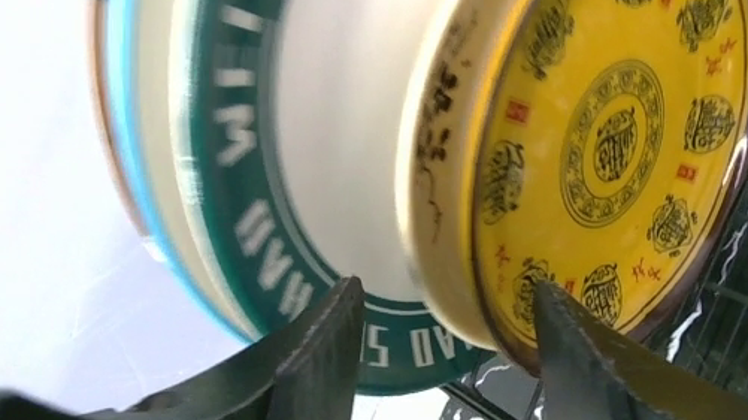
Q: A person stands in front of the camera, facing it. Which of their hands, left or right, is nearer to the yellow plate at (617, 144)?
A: left
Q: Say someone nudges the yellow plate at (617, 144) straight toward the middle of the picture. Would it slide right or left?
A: left
